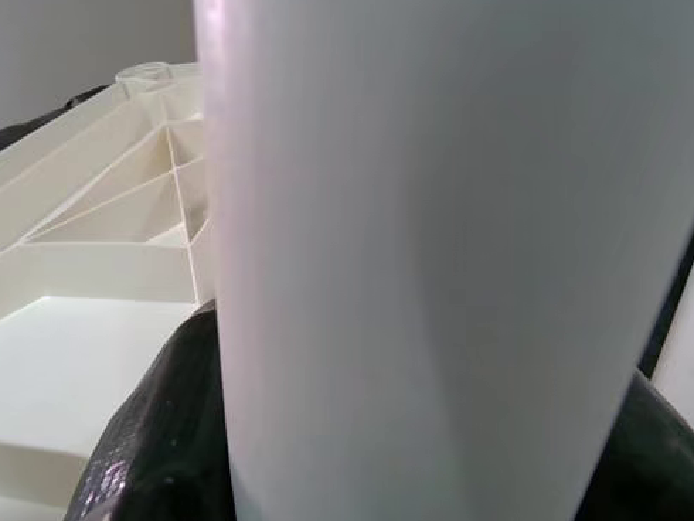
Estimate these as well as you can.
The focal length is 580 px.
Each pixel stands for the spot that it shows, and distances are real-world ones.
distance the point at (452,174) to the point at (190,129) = 14.2 inches
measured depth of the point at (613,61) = 1.8 inches
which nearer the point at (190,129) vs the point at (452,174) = The point at (452,174)
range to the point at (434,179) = 2.0 inches
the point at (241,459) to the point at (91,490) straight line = 0.6 inches
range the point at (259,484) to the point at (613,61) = 1.9 inches
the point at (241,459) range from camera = 2.2 inches
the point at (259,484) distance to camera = 2.2 inches
